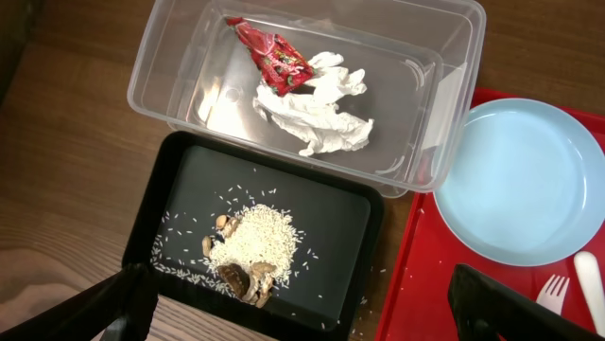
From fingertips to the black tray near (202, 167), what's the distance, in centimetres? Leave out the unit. 32.6
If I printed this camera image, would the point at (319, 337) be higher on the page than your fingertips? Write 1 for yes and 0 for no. 0
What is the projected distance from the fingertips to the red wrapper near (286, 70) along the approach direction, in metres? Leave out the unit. 0.306
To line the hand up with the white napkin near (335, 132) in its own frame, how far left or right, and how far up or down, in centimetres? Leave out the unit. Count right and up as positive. 3.6, -4.2
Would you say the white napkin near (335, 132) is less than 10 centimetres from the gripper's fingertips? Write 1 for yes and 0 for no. 0
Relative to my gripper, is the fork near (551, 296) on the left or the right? right
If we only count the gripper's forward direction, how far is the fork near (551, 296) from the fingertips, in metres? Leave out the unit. 0.169
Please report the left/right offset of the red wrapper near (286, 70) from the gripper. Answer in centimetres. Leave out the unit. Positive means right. -1.9
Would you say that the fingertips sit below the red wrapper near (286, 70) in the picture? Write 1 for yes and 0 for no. 1
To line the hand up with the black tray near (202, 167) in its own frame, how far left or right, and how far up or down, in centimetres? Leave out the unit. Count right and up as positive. -12.8, -9.6
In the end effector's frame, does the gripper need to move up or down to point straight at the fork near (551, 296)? down
